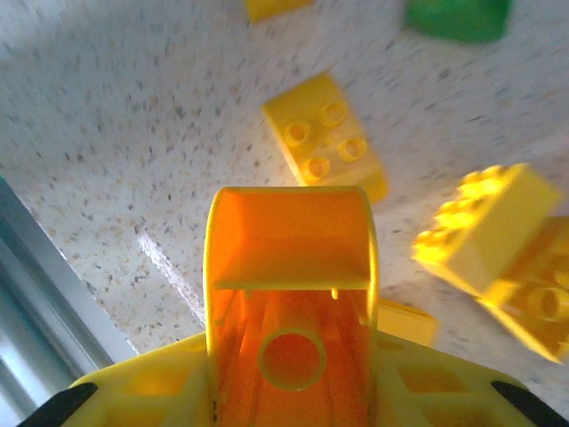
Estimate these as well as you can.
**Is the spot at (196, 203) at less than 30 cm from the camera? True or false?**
true

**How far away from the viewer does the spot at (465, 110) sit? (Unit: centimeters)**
around 16 cm

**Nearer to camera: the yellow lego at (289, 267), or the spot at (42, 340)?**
the yellow lego at (289, 267)

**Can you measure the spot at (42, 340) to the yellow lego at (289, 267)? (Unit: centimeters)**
around 17 cm

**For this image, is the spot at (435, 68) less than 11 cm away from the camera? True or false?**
false

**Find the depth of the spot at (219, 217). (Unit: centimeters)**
around 7 cm

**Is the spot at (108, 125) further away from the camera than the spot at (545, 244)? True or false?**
true

